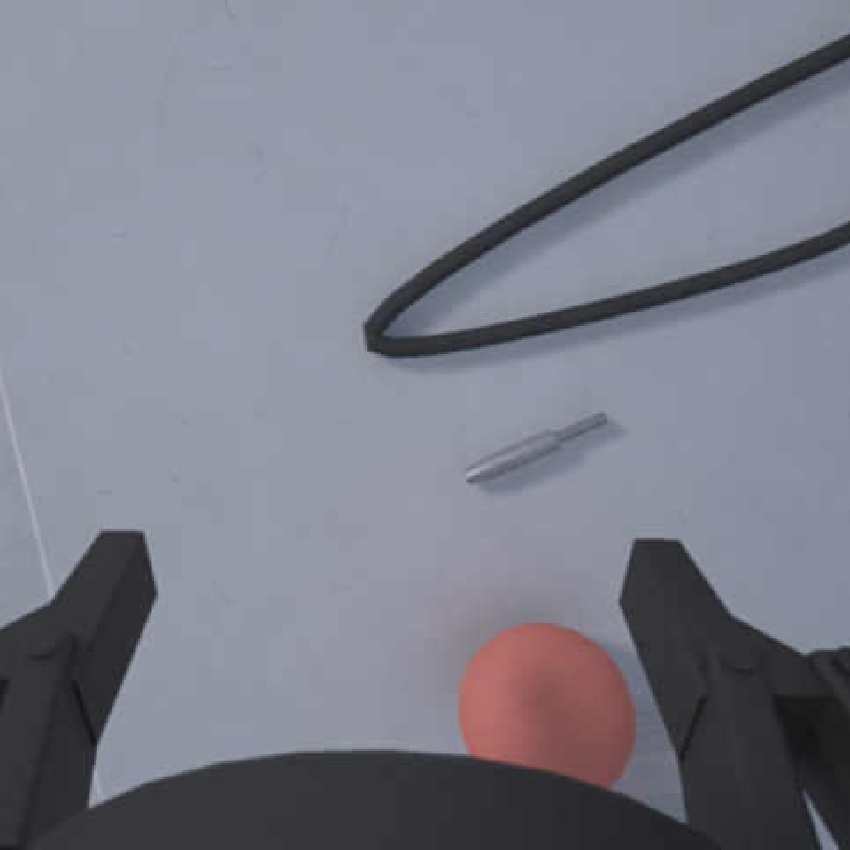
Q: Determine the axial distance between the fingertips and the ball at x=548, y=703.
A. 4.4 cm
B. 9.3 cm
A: A. 4.4 cm
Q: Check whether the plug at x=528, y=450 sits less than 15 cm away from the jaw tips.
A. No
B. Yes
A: B. Yes
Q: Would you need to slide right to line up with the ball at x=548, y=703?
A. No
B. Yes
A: B. Yes
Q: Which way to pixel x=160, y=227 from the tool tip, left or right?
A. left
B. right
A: A. left
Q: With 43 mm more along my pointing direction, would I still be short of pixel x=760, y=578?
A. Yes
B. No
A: A. Yes
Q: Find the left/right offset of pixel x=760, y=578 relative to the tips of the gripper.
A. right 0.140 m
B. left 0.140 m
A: A. right 0.140 m
